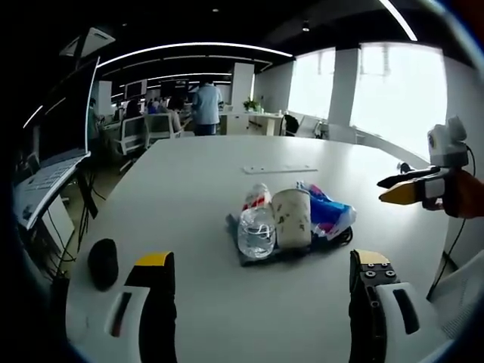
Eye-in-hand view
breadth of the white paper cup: 5.2 centimeters
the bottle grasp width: 5.7 centimeters
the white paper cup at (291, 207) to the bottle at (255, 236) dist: 6.9 centimeters
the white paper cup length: 9.0 centimeters
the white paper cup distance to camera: 23.6 centimeters
